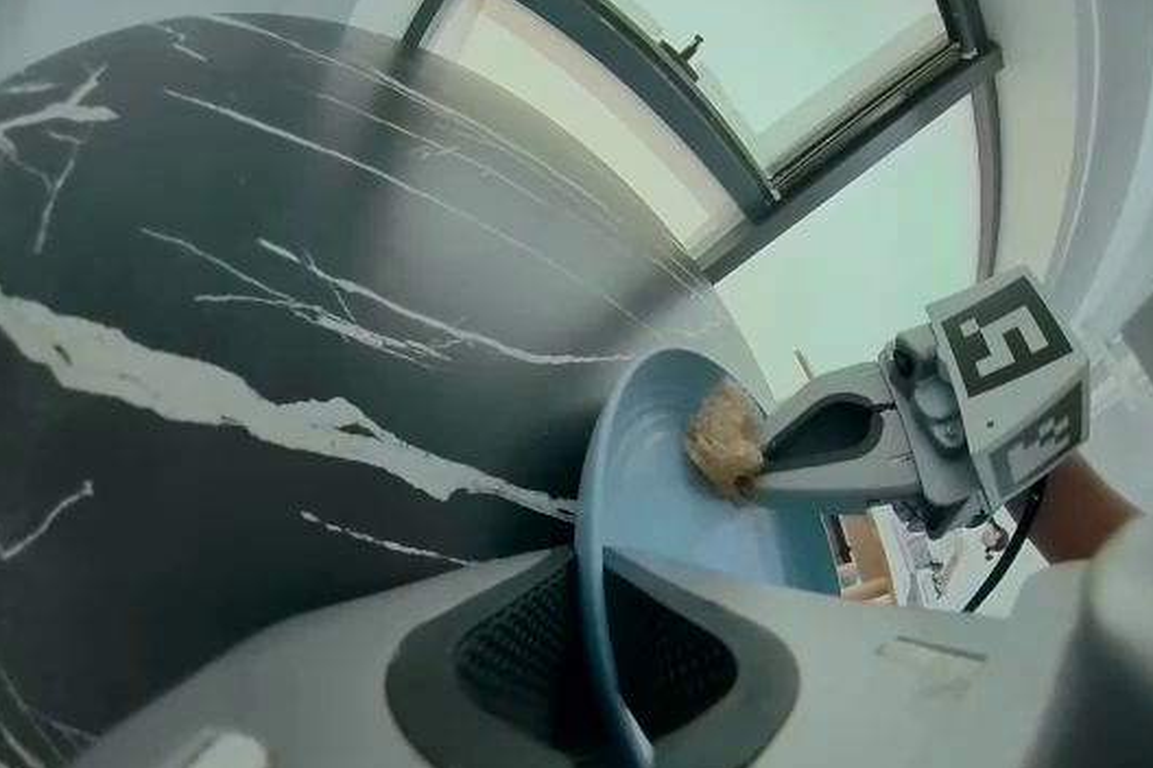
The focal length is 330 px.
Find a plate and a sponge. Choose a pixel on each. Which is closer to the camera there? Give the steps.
Plate: at (638, 472), depth ≈ 14.9 cm
Sponge: at (721, 439), depth ≈ 18.0 cm
Compare the depths: 14.9 < 18.0
Answer: plate
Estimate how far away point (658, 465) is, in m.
0.158
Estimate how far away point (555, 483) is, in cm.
12.6
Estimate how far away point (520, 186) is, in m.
0.237
